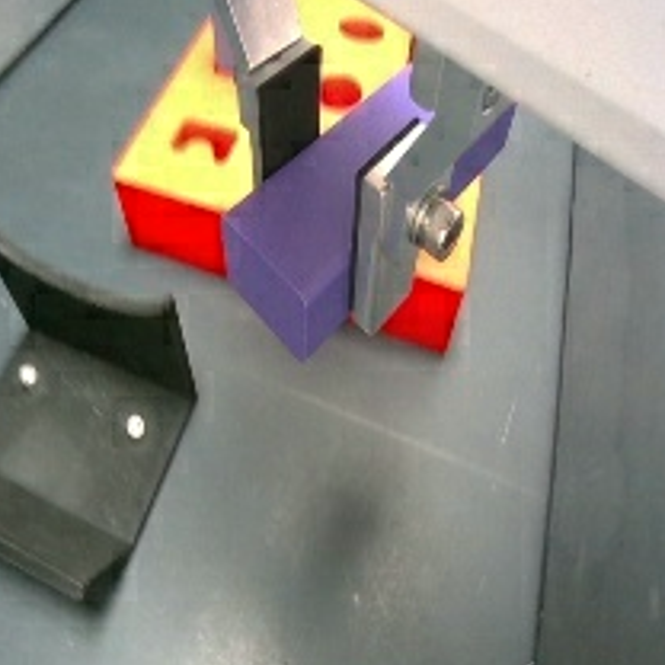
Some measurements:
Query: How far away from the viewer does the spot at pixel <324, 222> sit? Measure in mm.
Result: 129 millimetres
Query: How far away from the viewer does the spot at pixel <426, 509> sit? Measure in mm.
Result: 280 millimetres
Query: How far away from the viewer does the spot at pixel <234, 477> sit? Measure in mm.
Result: 282 millimetres
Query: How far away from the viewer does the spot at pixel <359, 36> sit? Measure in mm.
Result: 425 millimetres
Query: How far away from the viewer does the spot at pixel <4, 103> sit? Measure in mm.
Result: 424 millimetres
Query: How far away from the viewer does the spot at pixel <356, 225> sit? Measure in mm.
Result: 118 millimetres
